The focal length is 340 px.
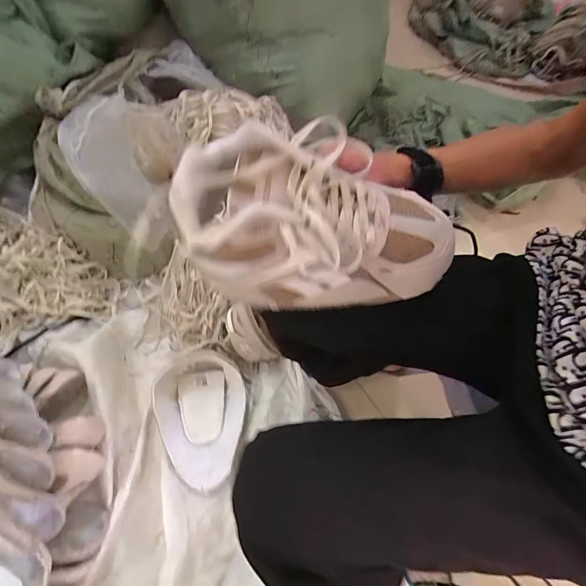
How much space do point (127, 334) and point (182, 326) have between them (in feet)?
0.403

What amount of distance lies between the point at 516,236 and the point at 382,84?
65.5cm

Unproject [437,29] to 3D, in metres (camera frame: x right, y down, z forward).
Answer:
(0.554, -1.012, 1.302)

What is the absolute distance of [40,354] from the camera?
0.661 meters

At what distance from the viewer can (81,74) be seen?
2.843 ft

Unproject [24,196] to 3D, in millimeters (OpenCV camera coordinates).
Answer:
(-710, -254, 895)

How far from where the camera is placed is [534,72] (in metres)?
1.185

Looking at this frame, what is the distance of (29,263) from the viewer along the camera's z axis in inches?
27.18

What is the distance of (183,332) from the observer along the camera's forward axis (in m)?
0.712

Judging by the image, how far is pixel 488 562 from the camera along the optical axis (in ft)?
0.878

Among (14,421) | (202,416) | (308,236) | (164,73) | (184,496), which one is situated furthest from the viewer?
(164,73)

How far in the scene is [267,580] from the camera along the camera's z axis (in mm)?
265

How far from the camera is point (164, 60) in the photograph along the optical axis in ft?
2.775

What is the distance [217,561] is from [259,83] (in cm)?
99.5

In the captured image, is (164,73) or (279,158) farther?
(164,73)

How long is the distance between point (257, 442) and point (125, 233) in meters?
0.542

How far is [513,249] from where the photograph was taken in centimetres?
95.2

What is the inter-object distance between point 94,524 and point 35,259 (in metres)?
0.516

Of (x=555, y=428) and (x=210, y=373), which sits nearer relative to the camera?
(x=555, y=428)

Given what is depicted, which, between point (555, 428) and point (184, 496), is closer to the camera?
point (555, 428)

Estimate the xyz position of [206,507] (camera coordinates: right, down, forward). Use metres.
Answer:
(-0.149, 0.370, 0.585)

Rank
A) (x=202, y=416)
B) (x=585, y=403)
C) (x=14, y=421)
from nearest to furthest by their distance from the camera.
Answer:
1. (x=585, y=403)
2. (x=14, y=421)
3. (x=202, y=416)

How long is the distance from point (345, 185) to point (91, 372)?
2.068 feet
